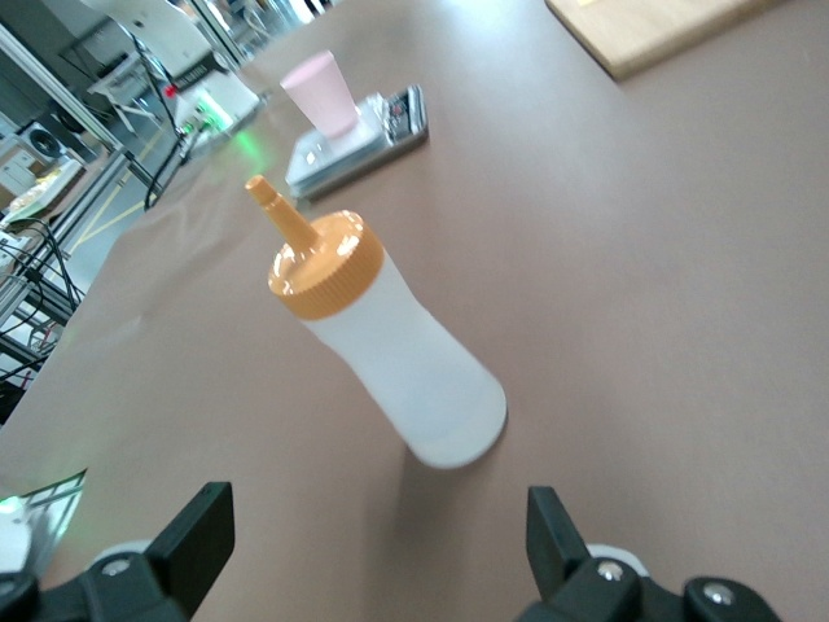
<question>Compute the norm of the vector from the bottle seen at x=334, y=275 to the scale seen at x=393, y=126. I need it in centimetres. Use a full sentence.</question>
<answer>Going straight from the bottle seen at x=334, y=275 to the scale seen at x=393, y=126 covers 49.4 centimetres.</answer>
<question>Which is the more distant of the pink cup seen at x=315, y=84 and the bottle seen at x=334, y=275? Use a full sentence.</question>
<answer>Between the bottle seen at x=334, y=275 and the pink cup seen at x=315, y=84, the one that lies farther from the camera is the pink cup.</answer>
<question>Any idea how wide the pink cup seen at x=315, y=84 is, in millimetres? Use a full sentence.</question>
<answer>Width-wise, the pink cup seen at x=315, y=84 comes in at 66 millimetres.</answer>
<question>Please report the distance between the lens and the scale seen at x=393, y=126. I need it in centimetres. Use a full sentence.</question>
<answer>Relative to the camera, the scale seen at x=393, y=126 sits at a depth of 64.8 centimetres.</answer>
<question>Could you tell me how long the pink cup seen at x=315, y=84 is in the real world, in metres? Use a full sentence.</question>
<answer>The length of the pink cup seen at x=315, y=84 is about 0.103 metres.</answer>
